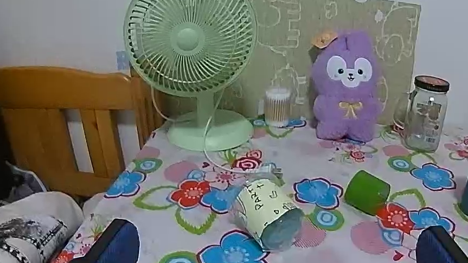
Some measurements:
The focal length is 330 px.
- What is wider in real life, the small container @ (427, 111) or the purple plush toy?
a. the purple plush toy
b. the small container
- a
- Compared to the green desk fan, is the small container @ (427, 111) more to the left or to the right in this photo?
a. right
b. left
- a
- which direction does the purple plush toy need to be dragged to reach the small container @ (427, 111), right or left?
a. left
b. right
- b
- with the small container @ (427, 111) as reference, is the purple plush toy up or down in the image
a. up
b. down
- a
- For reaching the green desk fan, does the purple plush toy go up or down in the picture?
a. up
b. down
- a
